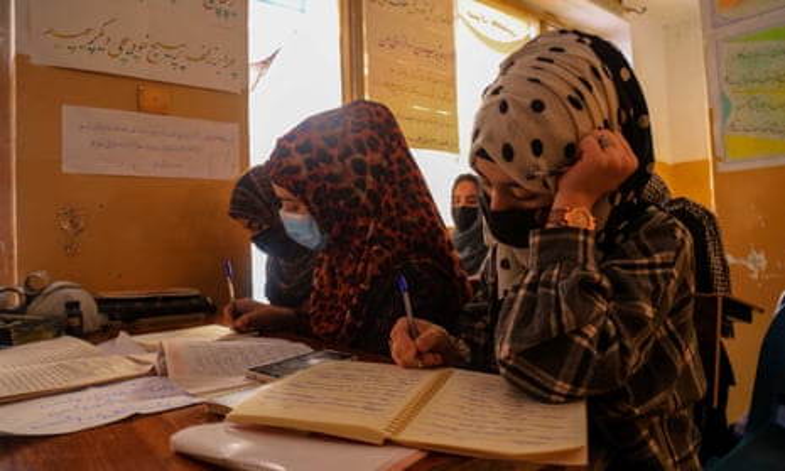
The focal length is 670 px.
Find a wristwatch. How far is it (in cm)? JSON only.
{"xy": [573, 218], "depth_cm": 82.5}
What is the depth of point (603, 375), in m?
0.753
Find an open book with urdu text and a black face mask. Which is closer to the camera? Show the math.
Open book with urdu text: pixel (422, 412), depth: about 70.7 cm
Black face mask: pixel (510, 223), depth: about 92.9 cm
Depths: 70.7 < 92.9
Answer: open book with urdu text
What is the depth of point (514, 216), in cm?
92.5
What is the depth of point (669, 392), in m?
0.815
